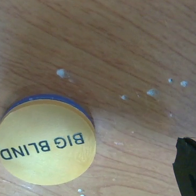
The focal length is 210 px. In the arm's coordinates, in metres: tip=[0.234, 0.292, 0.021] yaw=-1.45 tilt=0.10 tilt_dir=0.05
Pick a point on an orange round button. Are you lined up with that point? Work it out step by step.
Orange round button: at (46, 141)
Where the gripper would land: (76, 146)
Offset right in the picture ~ -0.014 m
Offset up in the picture ~ 0.003 m
Picture right, in the arm's axes = (cos(yaw), sin(yaw)) = (cos(-1.45), sin(-1.45)) = (0.121, -0.993)
Picture up, in the arm's axes = (-sin(yaw), cos(yaw)) = (0.993, 0.121)
Move = offset right * picture right + offset up * picture up = -0.014 * (0.121, -0.993) + 0.003 * (0.993, 0.121) = (0.001, 0.014) m
New position = tip + move = (0.234, 0.292) + (0.001, 0.014) = (0.235, 0.306) m
Distance to move = sqrt(0.001**2 + 0.014**2) = 0.014 m
Lined up (within 0.02 m)? 0.014 < 0.02, so yes
